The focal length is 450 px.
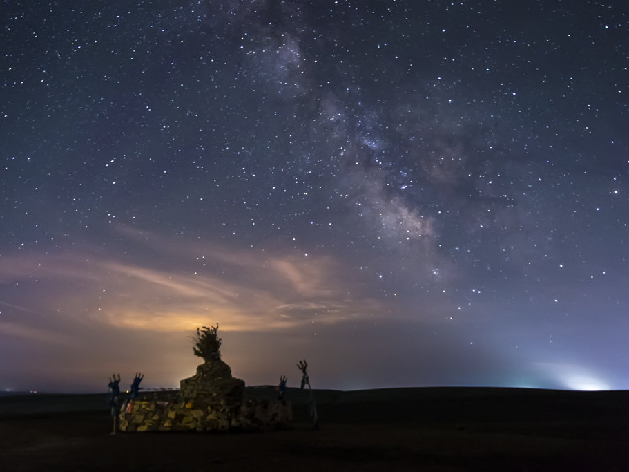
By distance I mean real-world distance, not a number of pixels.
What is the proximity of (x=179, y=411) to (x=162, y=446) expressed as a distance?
5277mm

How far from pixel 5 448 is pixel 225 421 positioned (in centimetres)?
817

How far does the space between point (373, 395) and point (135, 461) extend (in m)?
45.1

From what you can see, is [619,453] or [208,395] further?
[208,395]

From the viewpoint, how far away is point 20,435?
61.2ft

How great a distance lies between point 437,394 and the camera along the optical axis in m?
50.7

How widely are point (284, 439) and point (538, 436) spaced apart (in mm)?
9954

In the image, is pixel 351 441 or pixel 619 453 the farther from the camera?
pixel 351 441

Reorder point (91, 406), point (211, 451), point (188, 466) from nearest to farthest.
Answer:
point (188, 466) → point (211, 451) → point (91, 406)

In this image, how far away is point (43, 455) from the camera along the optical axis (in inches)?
516

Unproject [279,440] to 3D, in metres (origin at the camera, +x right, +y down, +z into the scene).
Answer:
(-1.30, 7.67, 16.75)

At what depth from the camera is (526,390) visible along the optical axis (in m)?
49.8

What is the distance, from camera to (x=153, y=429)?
19.9 metres

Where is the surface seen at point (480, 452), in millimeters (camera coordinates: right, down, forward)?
(4863, 6414, 13313)

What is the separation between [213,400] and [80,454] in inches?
300

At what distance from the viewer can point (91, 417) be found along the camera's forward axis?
30.4 meters

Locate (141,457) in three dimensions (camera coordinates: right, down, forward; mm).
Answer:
(-4887, 6308, 12636)

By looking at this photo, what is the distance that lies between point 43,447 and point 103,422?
12.1m

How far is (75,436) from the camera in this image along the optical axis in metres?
18.3

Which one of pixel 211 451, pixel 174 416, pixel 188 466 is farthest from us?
pixel 174 416

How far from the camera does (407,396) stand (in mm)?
50138

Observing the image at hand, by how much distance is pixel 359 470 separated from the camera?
10.8 m

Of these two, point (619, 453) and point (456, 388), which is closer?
point (619, 453)
